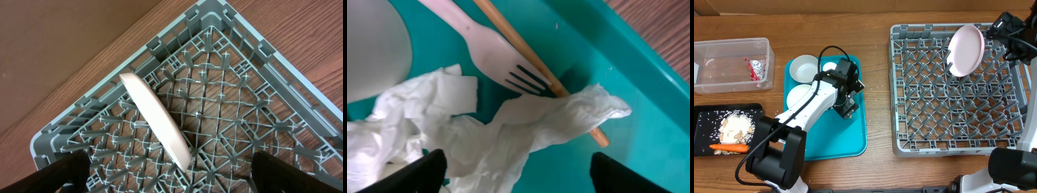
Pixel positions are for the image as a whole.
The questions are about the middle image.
In the direction the gripper is pointing, how far off is the white fork located at (489, 51)? Use a full sentence.
The forward distance from the fingertips along the gripper's pointing direction to the white fork located at (489, 51) is 1.1 inches.
What's the tool-frame vertical offset between the gripper's line and the white fork located at (489, 51)? Use a full sentence.
In gripper coordinates, the vertical delta from the gripper's pointing axis to the white fork located at (489, 51) is 2.1 inches up.
Say whether the teal tray located at (630, 91) is less than 1.4 inches from the pincer tips. Reply YES or NO.
NO
Say how far the tool tip is from the wooden stick located at (513, 40). Use a full sentence.
The wooden stick located at (513, 40) is located 2.6 inches from the end effector's fingertips.
Which ways, and how much each, should the gripper shift so its fingertips land on the crumpled white napkin located at (507, 133)? Use a full sentence.
Using the gripper's own axes, the move from the fingertips to the crumpled white napkin located at (507, 133) is 0.3 inches left, 0.1 inches up and 0.7 inches forward.
